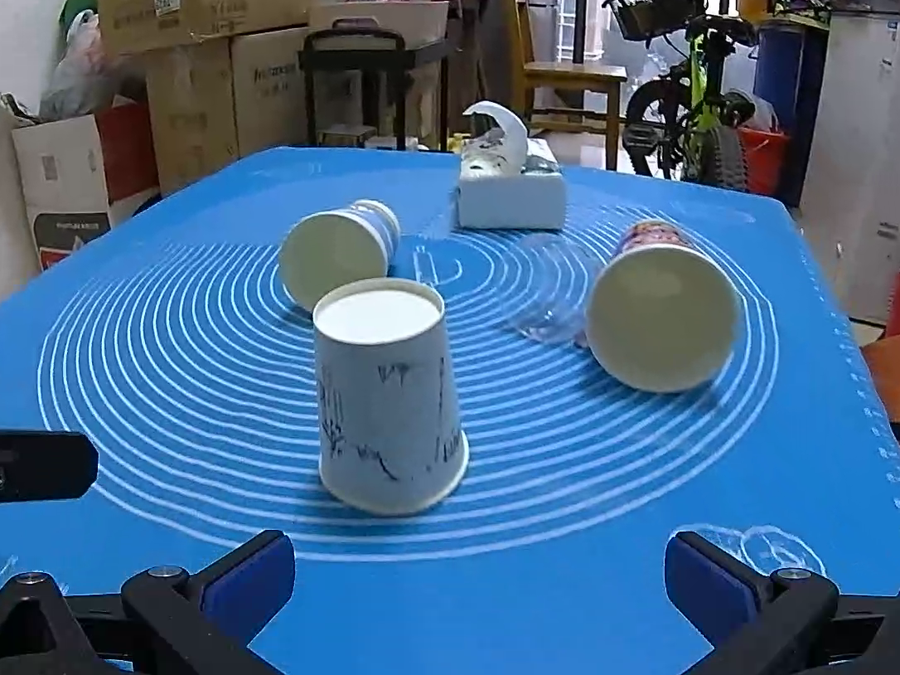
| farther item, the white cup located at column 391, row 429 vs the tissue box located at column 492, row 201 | tissue box |
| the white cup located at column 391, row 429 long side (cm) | 9.5 |
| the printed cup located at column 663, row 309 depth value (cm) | 29.6 |
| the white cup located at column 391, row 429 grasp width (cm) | 5.3 |
